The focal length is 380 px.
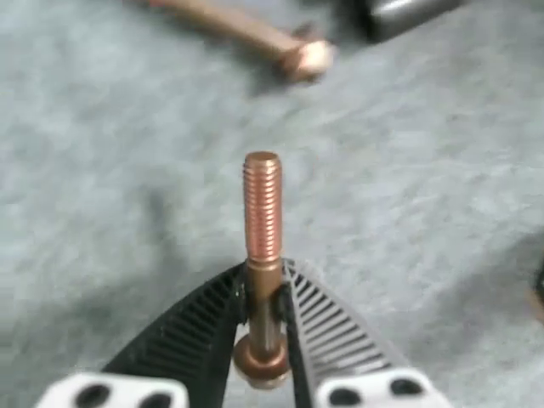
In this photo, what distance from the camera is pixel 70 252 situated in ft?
0.449

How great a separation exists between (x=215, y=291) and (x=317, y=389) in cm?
4.6

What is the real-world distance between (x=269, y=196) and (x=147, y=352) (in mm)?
46

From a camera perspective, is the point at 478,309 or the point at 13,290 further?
the point at 478,309

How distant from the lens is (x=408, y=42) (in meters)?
0.136

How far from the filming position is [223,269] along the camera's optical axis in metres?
0.155

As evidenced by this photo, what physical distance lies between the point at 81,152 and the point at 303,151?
76 mm

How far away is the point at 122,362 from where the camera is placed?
8.2 cm

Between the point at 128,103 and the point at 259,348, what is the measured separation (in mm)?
88

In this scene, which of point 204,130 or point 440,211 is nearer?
point 204,130

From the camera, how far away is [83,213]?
0.434 ft

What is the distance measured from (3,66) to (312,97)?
9.5 cm

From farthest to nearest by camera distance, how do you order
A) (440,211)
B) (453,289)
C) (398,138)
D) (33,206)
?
(453,289), (440,211), (398,138), (33,206)

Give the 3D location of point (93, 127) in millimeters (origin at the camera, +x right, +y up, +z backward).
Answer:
(-57, 24, -122)

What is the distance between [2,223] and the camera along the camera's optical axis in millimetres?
127

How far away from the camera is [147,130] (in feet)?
0.415

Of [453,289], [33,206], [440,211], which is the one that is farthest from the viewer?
[453,289]

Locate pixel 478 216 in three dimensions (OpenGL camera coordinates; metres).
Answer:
(0.096, -0.005, -0.177)

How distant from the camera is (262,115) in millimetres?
134

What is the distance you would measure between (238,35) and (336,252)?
0.094m

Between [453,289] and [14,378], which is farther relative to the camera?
[453,289]

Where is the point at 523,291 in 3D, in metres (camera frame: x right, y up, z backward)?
(0.136, -0.047, -0.208)

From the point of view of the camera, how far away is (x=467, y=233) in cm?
18.0
